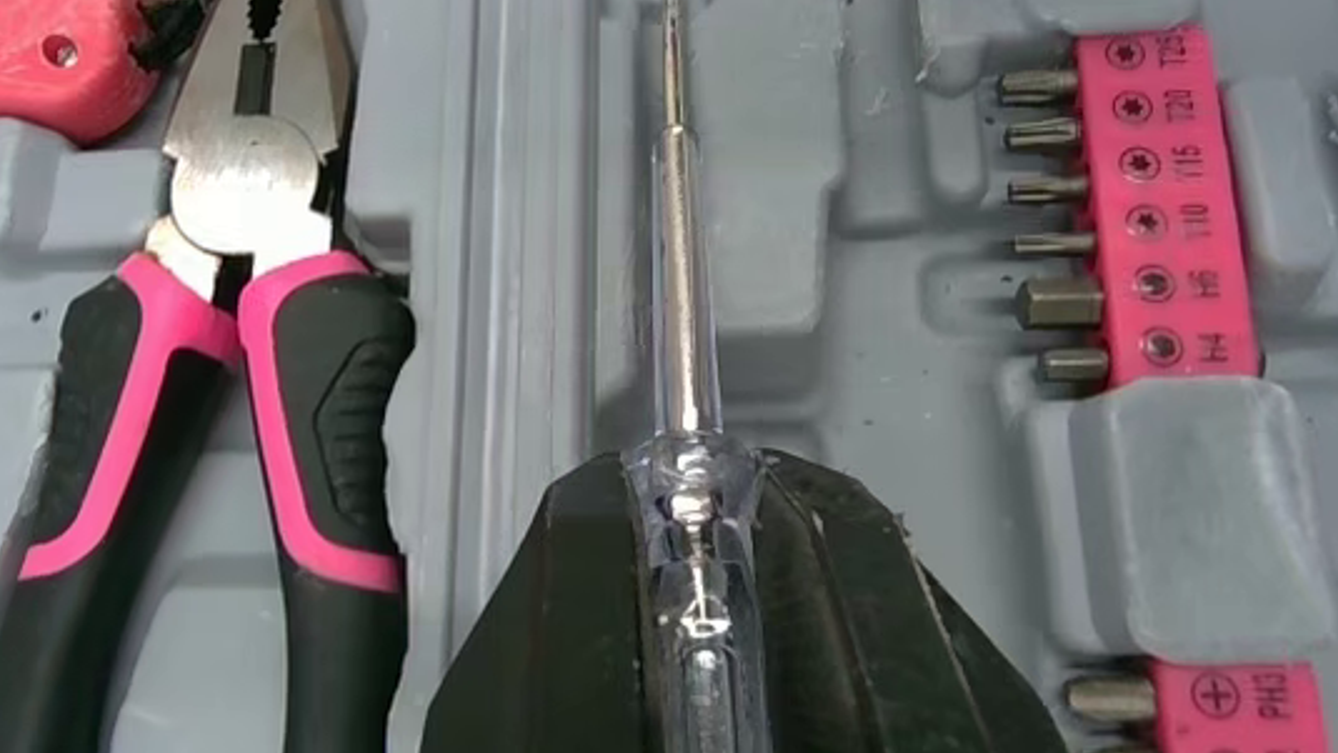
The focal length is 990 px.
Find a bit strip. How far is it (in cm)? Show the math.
Location: (1209, 346)
Opposite edges: (1090, 212), (1237, 199)
Size in pixels = √((1237 - 1090)² + (212 - 199)²) = 148 px
Physical size ≈ 1.7 cm
Distance = focal length · physical size / size in pixels = 990 · 1.7 / 148 = 11.4 cm
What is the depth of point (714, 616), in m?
0.092
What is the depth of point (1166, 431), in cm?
11.0
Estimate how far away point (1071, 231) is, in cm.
12.6
